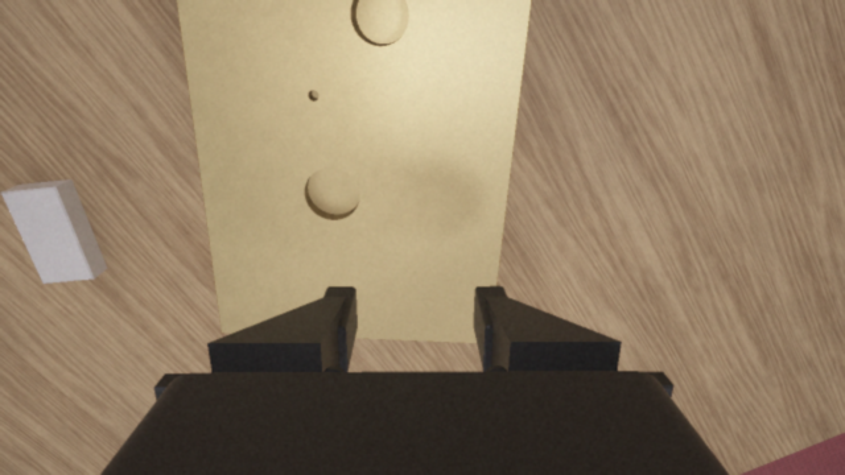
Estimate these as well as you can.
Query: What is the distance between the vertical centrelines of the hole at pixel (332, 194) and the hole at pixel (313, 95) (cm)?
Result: 4.5 cm
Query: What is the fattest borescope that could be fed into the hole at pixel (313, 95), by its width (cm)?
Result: 0.5 cm
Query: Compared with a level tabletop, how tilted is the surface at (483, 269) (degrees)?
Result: 0 degrees
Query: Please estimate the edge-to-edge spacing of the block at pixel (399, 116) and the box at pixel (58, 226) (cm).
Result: 7.2 cm
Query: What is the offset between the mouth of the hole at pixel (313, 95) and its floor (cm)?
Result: 0.9 cm
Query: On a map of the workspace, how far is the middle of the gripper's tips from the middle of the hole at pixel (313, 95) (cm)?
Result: 6.9 cm
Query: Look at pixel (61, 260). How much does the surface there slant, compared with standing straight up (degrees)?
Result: 90 degrees
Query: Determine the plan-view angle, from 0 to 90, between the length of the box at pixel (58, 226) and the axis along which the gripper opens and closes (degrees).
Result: 84 degrees
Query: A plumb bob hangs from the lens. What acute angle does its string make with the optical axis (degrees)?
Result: 24 degrees
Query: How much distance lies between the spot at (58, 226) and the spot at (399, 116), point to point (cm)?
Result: 18.8 cm
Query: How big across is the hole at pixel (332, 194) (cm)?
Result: 2.6 cm
